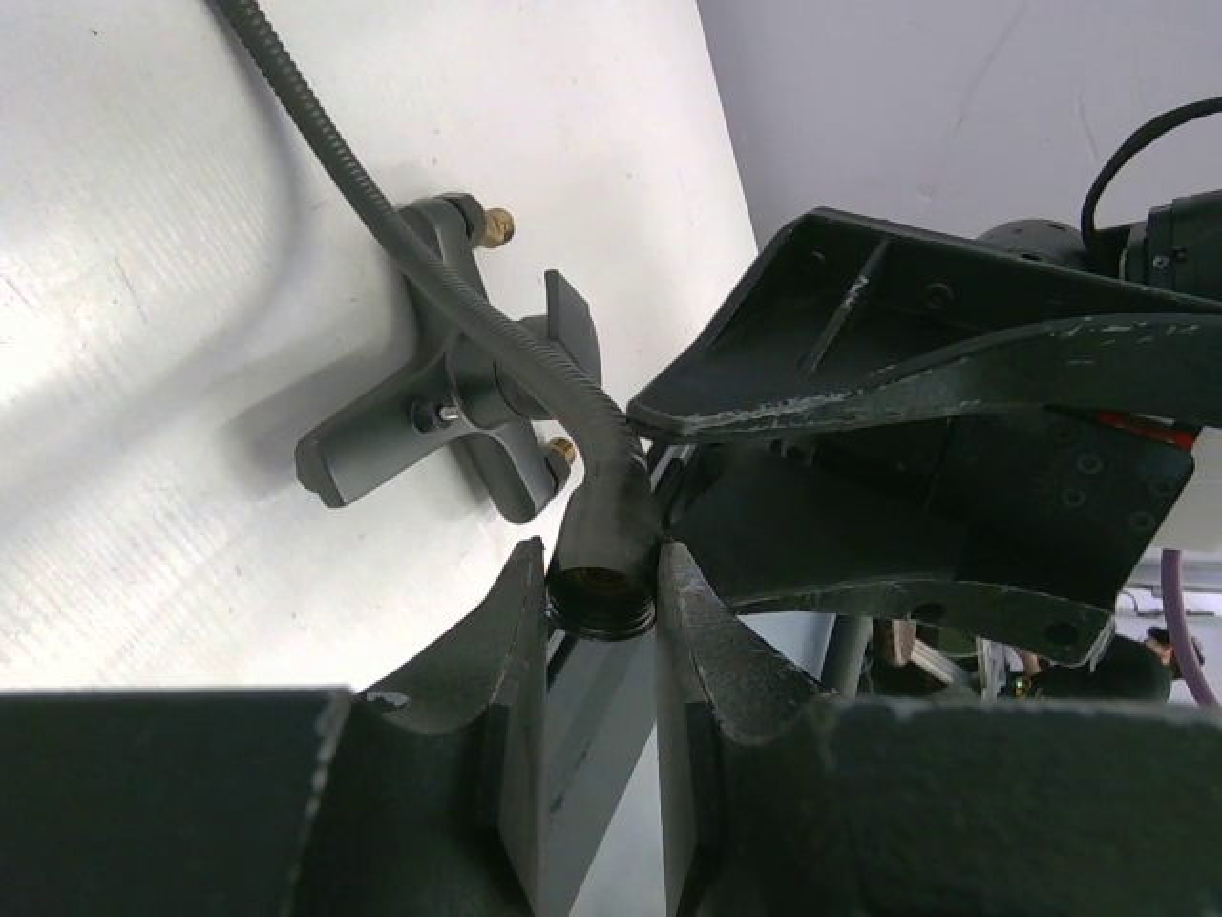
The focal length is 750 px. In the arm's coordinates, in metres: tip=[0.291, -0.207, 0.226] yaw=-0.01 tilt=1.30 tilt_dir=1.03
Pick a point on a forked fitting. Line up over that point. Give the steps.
Forked fitting: pixel (447, 413)
Where the gripper would land: (77, 549)
Offset right in the image ≈ 0.118 m
Offset up in the image ≈ 0.059 m
Image right, in the arm's axes = (cos(yaw), sin(yaw)) = (cos(-0.01), sin(-0.01)) = (1.000, -0.010)
Image up, in the arm's axes = (-sin(yaw), cos(yaw)) = (0.010, 1.000)
Move = offset right · image right + offset up · image up = 0.118 · (1.000, -0.010) + 0.059 · (0.010, 1.000) = (0.119, 0.058) m
New position = tip + move = (0.291, -0.207) + (0.119, 0.058) = (0.410, -0.149) m
Length of the move = √(0.119² + 0.058²) = 0.132 m
Already lined up (within 0.02 m)? 0.132 ≥ 0.02, so no
